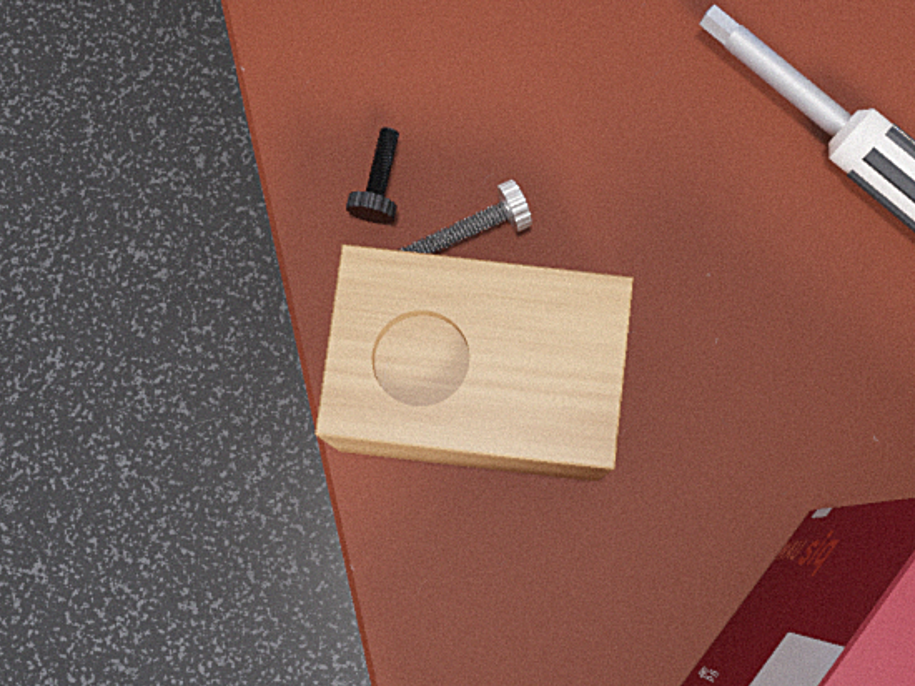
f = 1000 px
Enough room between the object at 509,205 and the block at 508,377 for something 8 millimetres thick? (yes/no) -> no
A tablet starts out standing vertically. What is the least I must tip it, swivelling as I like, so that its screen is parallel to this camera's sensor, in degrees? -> ~78°
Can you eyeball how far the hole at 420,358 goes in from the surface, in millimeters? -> ~6 millimetres
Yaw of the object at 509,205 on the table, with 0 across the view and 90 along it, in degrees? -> ~25°
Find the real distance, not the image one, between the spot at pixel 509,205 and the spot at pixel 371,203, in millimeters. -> ~39 millimetres
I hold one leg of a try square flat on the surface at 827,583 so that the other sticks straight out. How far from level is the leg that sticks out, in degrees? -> ~0°
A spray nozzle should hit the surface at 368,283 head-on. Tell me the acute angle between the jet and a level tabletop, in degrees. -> ~90°
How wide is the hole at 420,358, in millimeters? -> ~24 millimetres
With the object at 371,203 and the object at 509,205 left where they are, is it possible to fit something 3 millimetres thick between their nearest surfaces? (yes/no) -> yes
